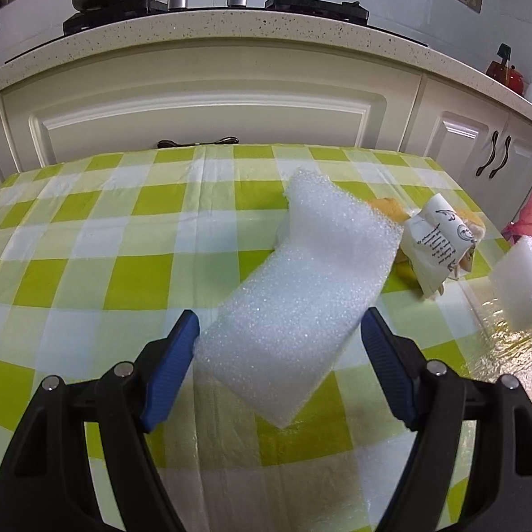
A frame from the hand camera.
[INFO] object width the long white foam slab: 52 mm
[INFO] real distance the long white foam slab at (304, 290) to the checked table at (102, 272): 188 mm
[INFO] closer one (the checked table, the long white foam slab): the long white foam slab
